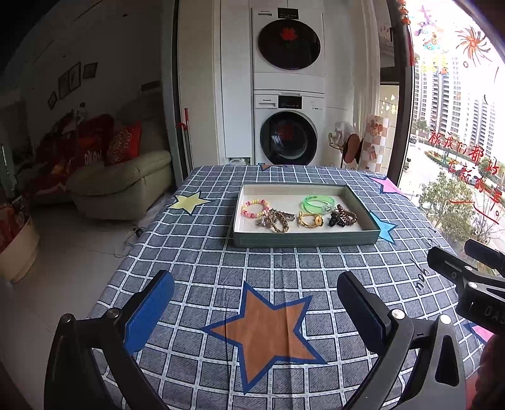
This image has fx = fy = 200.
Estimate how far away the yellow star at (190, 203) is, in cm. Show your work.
Physical size: about 11.0 cm
Opposite edges: (169, 207), (210, 200)
Size in pixels = sqrt((210 - 169)^2 + (207 - 200)^2) = 42 px
Depth = focal length * physical size / size in pixels = 200 * 11.0 / 42 = 52.4 cm
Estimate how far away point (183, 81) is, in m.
1.059
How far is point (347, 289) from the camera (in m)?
0.092
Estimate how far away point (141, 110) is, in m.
1.436
